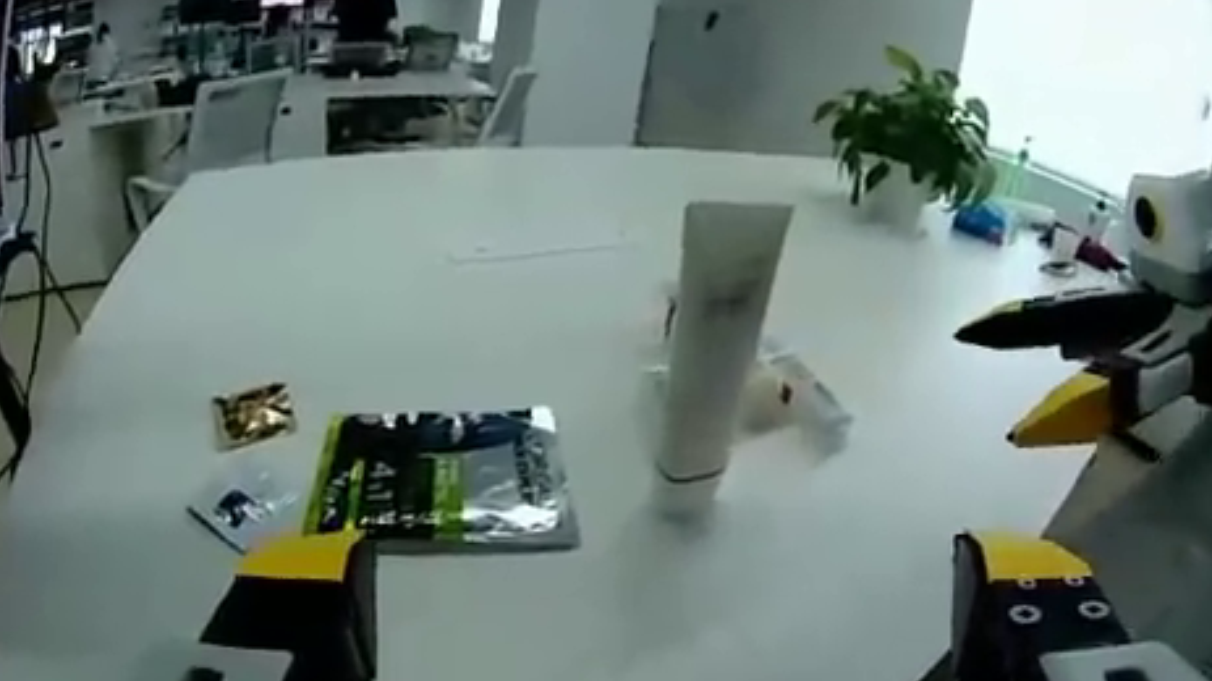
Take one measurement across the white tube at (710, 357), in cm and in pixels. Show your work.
True size ≈ 4.6 cm
Endpoints: (668, 347), (755, 368)
Size in pixels = sqrt((755 - 668)^2 + (368 - 347)^2) = 89 px
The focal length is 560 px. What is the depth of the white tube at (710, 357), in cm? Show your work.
Depth = focal length * true size / size in pixels = 560 * 4.6 / 89 = 28.9 cm
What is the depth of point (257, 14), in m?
3.60
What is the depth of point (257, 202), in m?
0.68
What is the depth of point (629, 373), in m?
0.45
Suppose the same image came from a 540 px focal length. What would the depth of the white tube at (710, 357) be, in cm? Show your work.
Depth = focal length * true size / size in pixels = 540 * 4.6 / 89 = 27.9 cm
